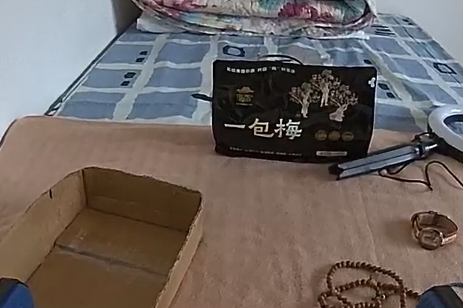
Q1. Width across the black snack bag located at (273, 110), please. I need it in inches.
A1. Roughly 5.8in

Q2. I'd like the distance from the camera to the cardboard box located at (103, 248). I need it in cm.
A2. Roughly 51.1cm

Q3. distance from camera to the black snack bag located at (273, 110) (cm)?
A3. Roughly 66.3cm

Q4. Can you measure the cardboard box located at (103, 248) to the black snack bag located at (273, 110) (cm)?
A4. Roughly 31.2cm

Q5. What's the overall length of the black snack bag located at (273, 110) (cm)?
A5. Roughly 23.5cm

